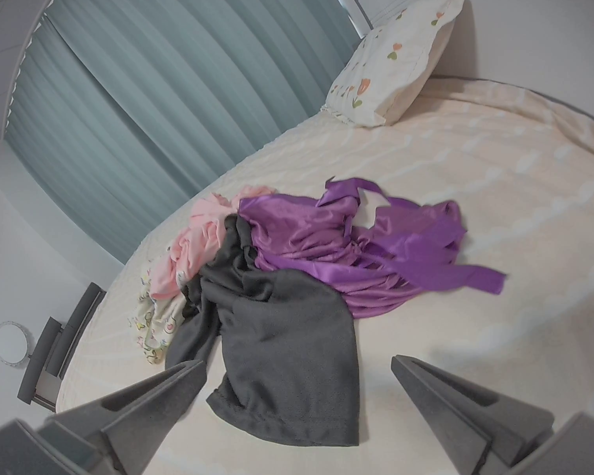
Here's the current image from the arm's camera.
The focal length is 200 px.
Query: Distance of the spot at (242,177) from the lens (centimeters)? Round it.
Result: Estimated at 76 centimeters.
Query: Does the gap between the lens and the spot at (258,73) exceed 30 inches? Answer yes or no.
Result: Yes
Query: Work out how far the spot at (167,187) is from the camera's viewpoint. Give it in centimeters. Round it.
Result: 157 centimeters.
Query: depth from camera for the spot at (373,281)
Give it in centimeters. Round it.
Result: The spot at (373,281) sits about 15 centimeters away.
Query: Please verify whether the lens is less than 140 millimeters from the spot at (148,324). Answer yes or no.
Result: No
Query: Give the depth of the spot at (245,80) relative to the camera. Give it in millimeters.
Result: Somewhere near 1098 millimeters.
